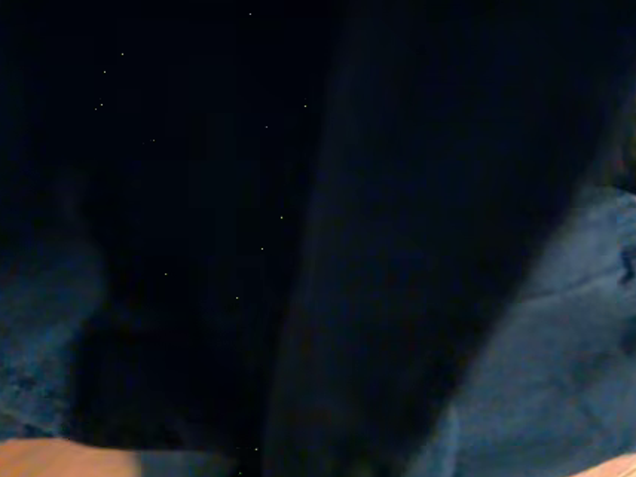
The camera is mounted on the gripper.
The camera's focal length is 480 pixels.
> How far away from the viewer does point (165, 366) sit? Report lengths in mm. Leave out the unit.
226
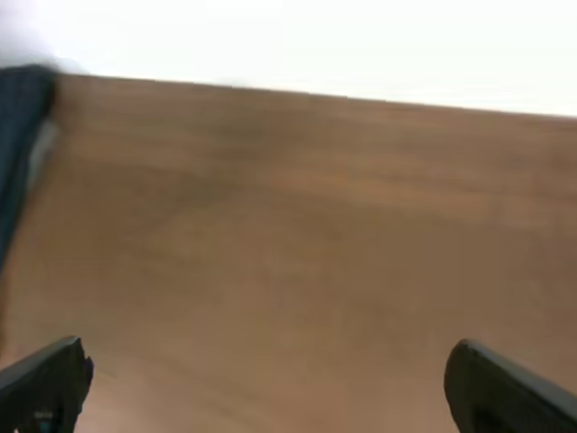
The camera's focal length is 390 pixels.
> How far away from the viewer does point (283, 53) sit? Report lengths in mm. Leave out the unit.
478
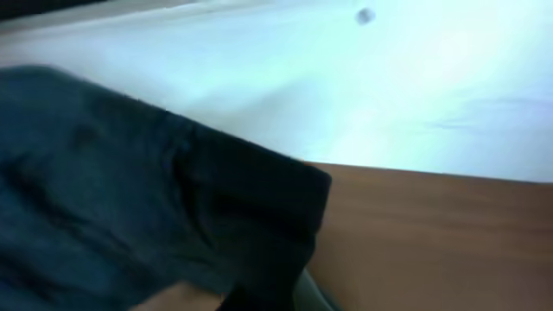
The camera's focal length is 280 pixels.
> How far away from the viewer does the white wall located at (346, 78) sit? Report lengths in mm. Leave out the unit.
452
